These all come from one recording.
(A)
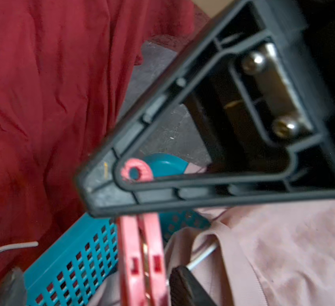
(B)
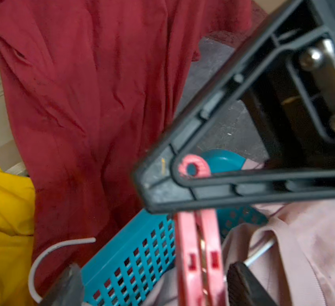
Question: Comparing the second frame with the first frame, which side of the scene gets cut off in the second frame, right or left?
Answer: Right.

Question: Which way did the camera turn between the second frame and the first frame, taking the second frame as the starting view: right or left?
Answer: Right.

